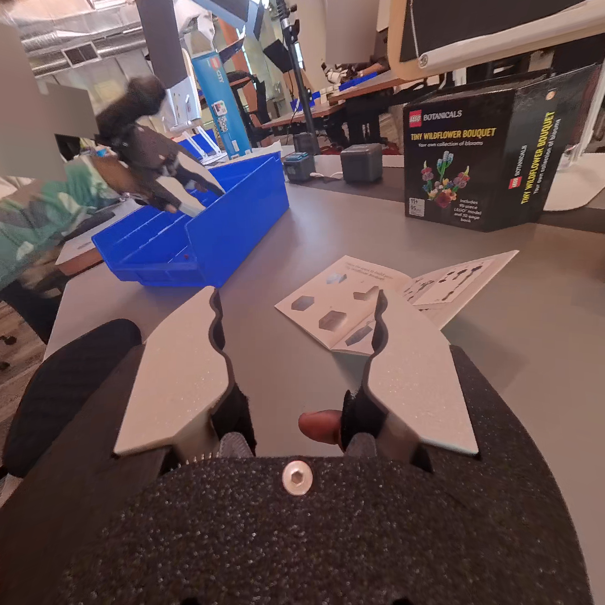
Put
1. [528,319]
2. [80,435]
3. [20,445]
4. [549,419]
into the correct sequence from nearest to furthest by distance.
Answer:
[80,435] → [549,419] → [528,319] → [20,445]

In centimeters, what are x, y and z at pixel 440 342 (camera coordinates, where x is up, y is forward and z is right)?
(-1.4, 9.0, 4.9)

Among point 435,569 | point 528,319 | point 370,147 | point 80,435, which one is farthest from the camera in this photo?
point 370,147

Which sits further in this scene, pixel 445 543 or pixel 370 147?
pixel 370 147

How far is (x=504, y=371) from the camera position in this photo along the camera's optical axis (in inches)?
7.01

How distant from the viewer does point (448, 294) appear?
0.18 m

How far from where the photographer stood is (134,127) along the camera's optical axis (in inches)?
13.32

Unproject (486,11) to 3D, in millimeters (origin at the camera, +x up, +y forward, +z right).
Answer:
(312, 272, 197)

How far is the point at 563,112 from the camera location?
0.718 ft

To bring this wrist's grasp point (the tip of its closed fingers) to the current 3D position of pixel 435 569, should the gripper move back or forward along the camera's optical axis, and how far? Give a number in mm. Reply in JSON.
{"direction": "back", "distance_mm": 105}

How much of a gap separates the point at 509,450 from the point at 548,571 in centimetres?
2.1

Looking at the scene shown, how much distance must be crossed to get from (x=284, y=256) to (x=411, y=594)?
37.0cm

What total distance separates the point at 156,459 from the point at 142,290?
45.8 cm

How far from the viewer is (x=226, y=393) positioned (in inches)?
2.80

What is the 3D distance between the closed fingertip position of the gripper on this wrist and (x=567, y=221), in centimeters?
31.7

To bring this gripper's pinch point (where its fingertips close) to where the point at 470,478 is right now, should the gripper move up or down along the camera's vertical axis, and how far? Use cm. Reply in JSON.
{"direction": "down", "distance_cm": 4.5}

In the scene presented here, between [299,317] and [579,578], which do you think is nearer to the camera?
[579,578]

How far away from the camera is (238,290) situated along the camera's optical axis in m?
0.35

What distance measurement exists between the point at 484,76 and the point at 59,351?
5.534ft

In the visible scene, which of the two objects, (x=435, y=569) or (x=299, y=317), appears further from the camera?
(x=299, y=317)

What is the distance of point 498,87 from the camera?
0.24 metres

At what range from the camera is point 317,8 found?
14.190ft

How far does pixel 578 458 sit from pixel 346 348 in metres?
0.14

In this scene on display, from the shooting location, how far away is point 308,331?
0.834 feet

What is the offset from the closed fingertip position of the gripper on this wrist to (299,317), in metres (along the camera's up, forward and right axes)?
(-0.024, 0.130, -0.001)

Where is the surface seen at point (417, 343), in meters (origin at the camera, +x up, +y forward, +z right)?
(-0.014, 0.089, 0.040)

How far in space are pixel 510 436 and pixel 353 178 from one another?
1.783ft
